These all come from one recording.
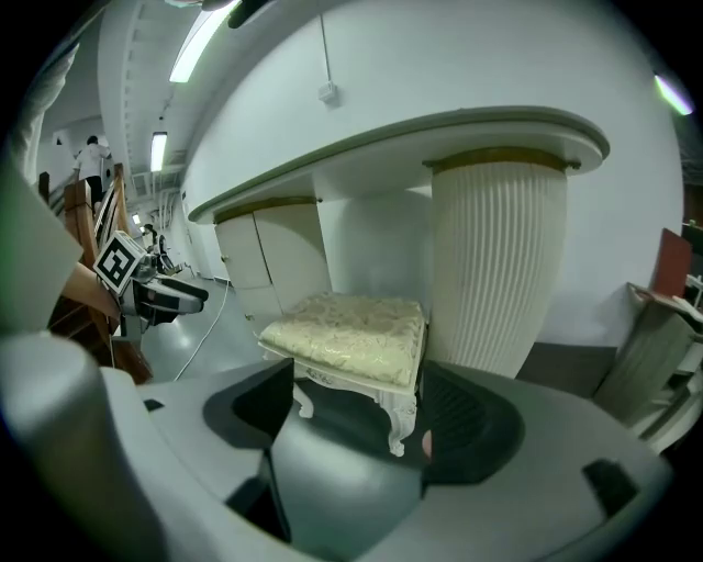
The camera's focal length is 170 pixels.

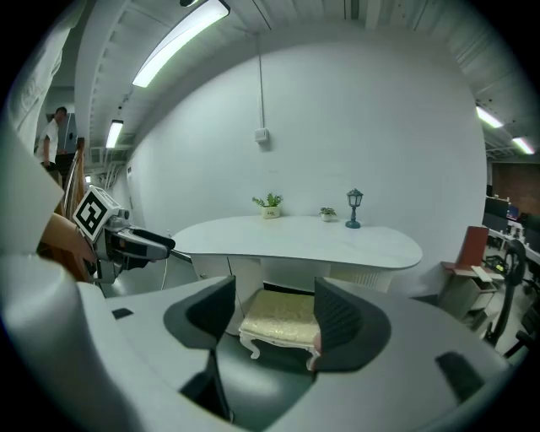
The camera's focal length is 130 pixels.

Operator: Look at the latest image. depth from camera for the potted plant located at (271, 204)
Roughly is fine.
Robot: 87 cm.
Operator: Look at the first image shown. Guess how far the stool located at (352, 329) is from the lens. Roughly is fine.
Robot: 33 cm.
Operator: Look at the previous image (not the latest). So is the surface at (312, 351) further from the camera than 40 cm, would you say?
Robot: No.
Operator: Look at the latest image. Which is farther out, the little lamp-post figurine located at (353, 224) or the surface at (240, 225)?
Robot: The surface at (240, 225).
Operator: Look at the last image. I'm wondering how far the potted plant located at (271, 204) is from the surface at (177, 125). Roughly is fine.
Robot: 164 cm.
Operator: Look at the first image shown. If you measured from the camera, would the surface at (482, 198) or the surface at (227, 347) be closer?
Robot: The surface at (482, 198).
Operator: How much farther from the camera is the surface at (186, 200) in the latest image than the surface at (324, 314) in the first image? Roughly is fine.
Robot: 98 cm.
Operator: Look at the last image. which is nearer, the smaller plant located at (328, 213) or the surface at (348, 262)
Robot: The surface at (348, 262).
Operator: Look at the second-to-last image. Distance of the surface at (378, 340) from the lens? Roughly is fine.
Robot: 29 cm.
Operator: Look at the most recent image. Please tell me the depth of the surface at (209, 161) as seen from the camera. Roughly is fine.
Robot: 111 cm.
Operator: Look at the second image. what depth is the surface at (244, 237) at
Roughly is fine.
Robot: 58 cm.
